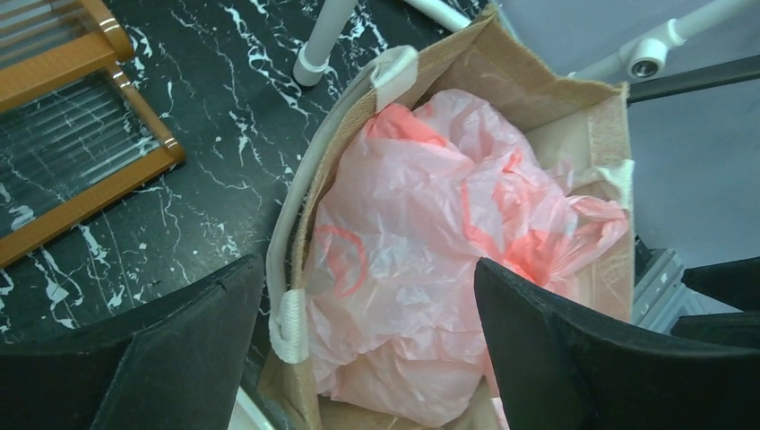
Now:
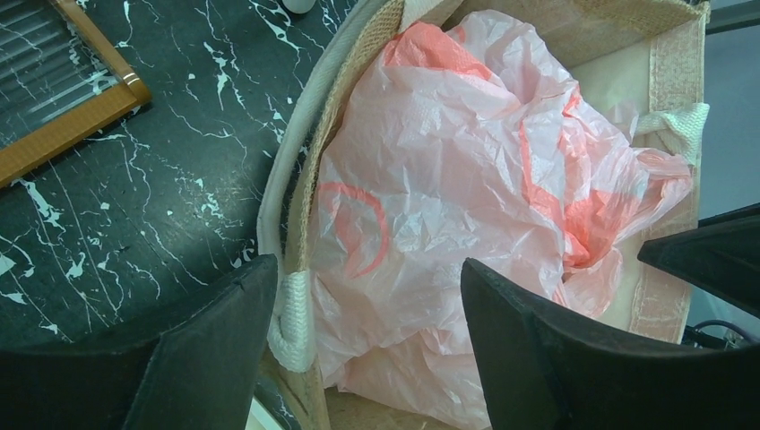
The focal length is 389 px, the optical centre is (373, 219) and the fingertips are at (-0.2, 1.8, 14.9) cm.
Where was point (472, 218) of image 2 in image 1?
[430, 251]
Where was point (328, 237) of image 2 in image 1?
[321, 268]
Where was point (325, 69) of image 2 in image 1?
[324, 134]
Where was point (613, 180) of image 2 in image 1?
[549, 221]
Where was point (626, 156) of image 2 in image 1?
[560, 202]
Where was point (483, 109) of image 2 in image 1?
[436, 170]
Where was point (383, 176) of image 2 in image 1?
[363, 220]
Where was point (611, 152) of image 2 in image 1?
[546, 200]
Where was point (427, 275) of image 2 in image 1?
[393, 294]
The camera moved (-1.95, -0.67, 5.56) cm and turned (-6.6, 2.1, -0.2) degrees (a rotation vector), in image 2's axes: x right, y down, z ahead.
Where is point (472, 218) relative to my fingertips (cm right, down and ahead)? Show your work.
Same point in image 1: (430, 251)
Lens distortion: small
With the camera's turn undone = (430, 251) rotated by (6.6, -2.1, 0.2) degrees = (415, 206)
Shift in x = 415 - 472 = -57 px
Pixels from centre = 415 - 373 = 42 px
Depth = (focal length * move right - pixels from centre * move ahead) / shift = (389 * (-1.95) - 42 * 5.56) / (-57) = (-758.55 - 233.52) / (-57) = -992.07 / (-57) = 17.4 cm
Right of the camera = (x - centre x) * depth / focal length = (472 - 373) * 17.4 / 389 = 4.4 cm
Down from the camera = (y - centre y) * depth / focal length = (218 - 219) * 17.4 / 389 = 0.0 cm
Offset = (right, down, depth) - fingertips = (4.4, 0.0, 17.4) - (-0.2, 1.8, 14.9) = (4.6, -1.8, 2.5) cm
Between the fingers? no
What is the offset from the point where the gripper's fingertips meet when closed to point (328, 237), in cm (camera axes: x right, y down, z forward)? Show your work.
Same point in image 1: (321, 268)
Lens distortion: small
With the camera's turn undone = (321, 268) rotated by (6.6, -2.1, 0.2) degrees = (307, 223)
Shift in x = 307 - 328 = -21 px
Pixels from centre = 307 - 373 = -66 px
Depth = (focal length * move right - pixels from centre * move ahead) / shift = (389 * (-1.95) - (-66) * 5.56) / (-21) = (-758.55 - (-366.96)) / (-21) = -391.59 / (-21) = 18.6 cm
Right of the camera = (x - centre x) * depth / focal length = (328 - 373) * 18.6 / 389 = -2.2 cm
Down from the camera = (y - centre y) * depth / focal length = (237 - 219) * 18.6 / 389 = 0.9 cm
Offset = (right, down, depth) - fingertips = (-2.2, 0.9, 18.6) - (-0.2, 1.8, 14.9) = (-2.0, -0.9, 3.7) cm
Between the fingers? no
